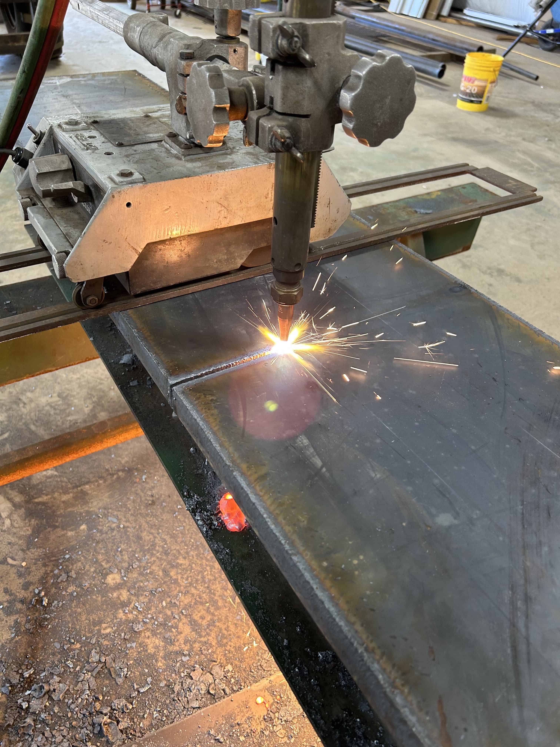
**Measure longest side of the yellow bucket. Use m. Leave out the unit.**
0.31

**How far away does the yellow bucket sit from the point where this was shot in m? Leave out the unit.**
4.03

